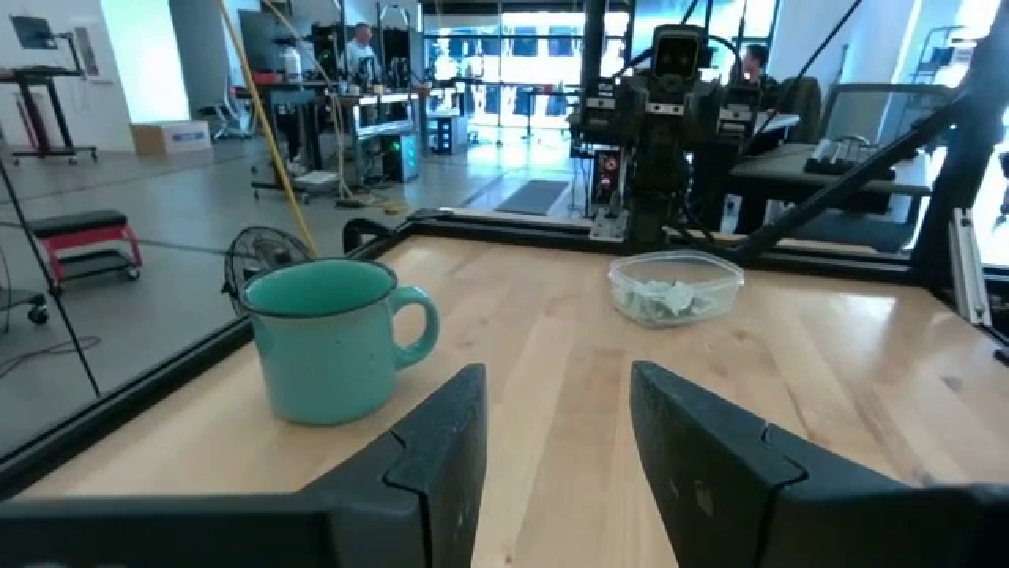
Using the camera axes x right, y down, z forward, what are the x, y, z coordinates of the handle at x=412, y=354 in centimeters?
(-8.0, 5.5, 42.7)
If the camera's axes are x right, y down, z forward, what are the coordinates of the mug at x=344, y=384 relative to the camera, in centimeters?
(-11.7, 6.8, 36.5)
